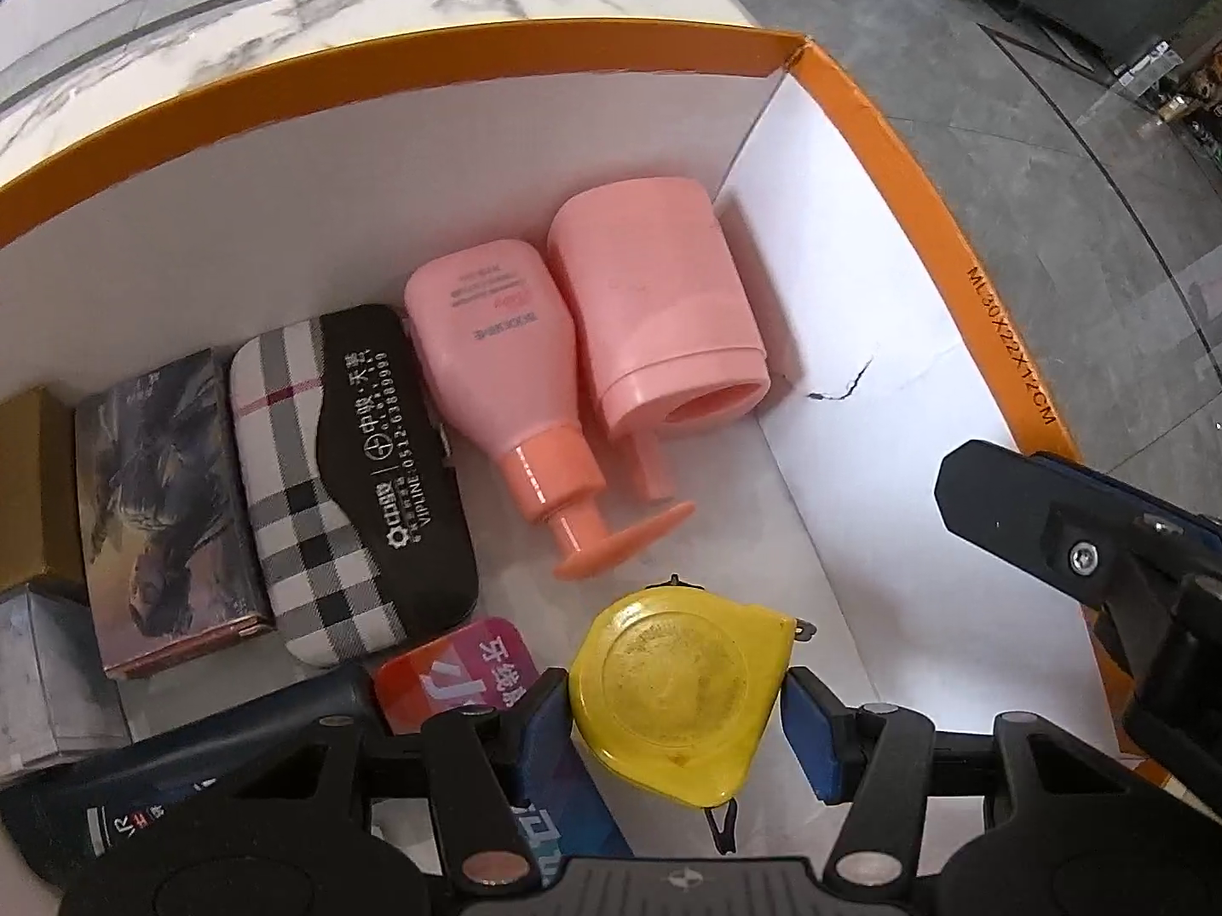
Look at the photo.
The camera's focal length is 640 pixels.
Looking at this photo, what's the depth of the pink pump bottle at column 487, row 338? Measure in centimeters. The pink pump bottle at column 487, row 338 sits about 16 cm away.
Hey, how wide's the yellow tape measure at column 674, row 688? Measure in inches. Just about 2 in.
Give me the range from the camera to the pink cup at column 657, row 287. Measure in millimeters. Maybe 169 mm.
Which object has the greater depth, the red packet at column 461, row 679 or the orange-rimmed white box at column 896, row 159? The red packet is more distant.
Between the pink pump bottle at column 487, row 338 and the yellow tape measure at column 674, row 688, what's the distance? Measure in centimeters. I get 10 cm.
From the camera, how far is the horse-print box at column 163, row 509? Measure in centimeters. That's 14 cm.
